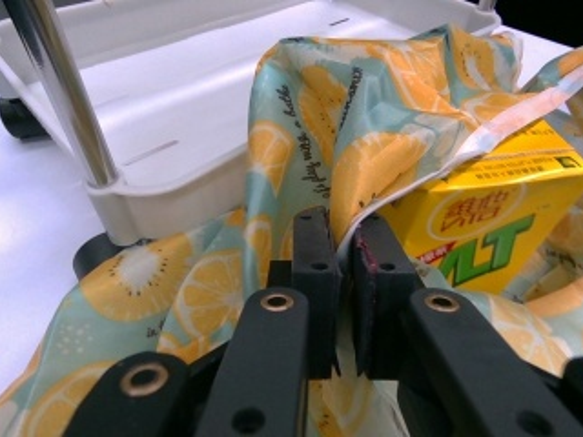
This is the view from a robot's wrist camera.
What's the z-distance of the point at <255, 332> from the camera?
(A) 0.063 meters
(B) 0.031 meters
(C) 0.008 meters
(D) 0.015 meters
(A) 0.063 meters

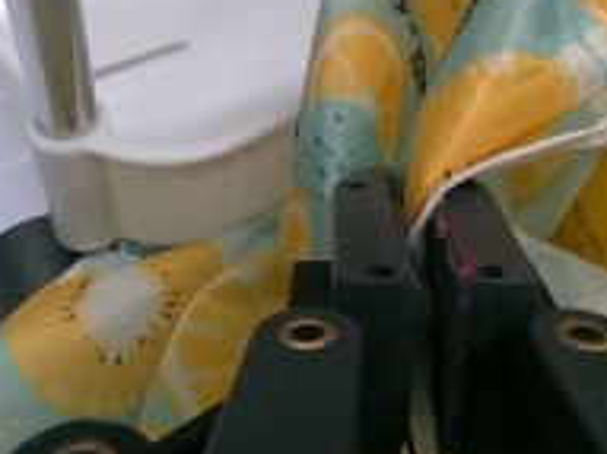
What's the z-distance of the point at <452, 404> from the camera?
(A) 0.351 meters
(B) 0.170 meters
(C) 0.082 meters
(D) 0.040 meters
(C) 0.082 meters

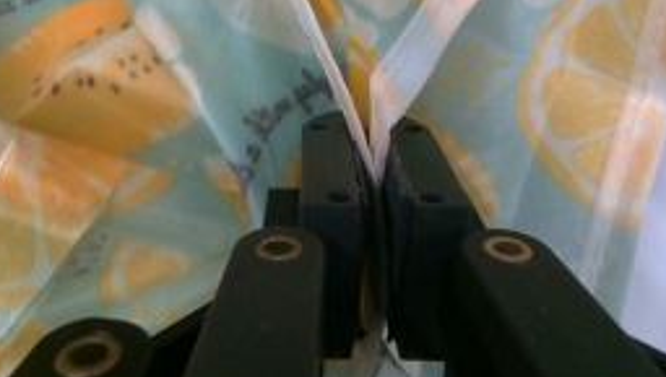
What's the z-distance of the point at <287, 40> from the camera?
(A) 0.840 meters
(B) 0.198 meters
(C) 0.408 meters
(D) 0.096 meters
(D) 0.096 meters

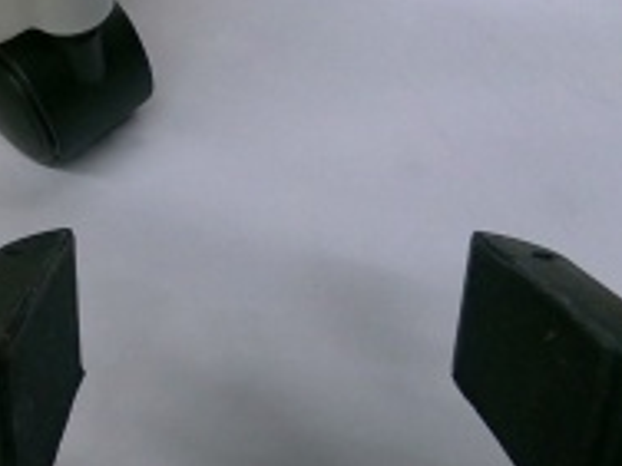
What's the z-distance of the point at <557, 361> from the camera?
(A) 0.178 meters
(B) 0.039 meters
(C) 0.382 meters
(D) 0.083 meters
(D) 0.083 meters

